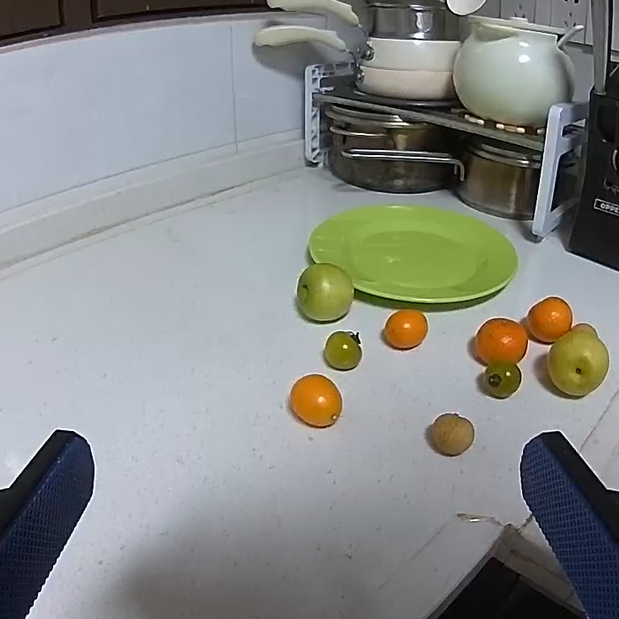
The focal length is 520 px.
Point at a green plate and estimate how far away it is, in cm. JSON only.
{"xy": [399, 253], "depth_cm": 55.7}
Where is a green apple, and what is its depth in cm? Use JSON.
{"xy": [577, 360], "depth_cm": 34.2}
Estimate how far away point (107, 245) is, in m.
0.588
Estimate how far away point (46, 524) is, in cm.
8.0
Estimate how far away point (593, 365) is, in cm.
33.6
